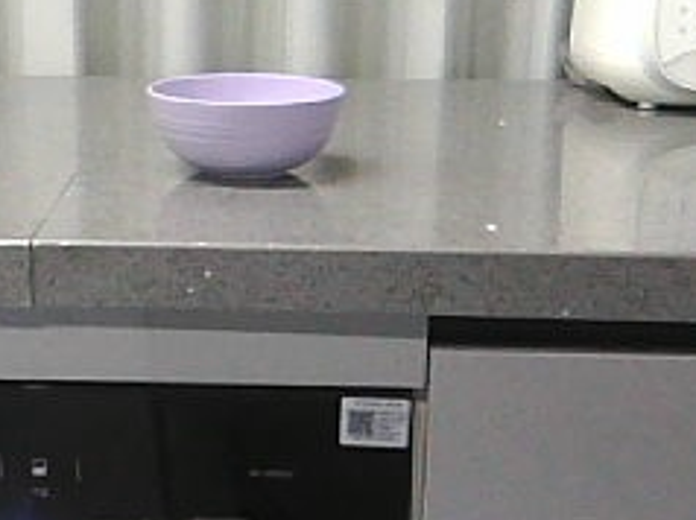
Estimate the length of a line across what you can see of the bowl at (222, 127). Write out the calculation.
True size ≈ 11.4 cm
Endpoints: (156, 127), (331, 127)
Apparent size = 331 - 156 = 175 px
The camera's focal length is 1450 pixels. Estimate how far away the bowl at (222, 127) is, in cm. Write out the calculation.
Depth = focal length * true size / apparent size = 1450 * 11.4 / 175 = 94.5 cm
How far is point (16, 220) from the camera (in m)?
0.85
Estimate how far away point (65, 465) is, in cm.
85.7
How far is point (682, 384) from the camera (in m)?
0.81
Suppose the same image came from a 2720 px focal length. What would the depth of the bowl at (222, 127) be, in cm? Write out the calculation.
Depth = focal length * true size / apparent size = 2720 * 11.4 / 175 = 177.2 cm
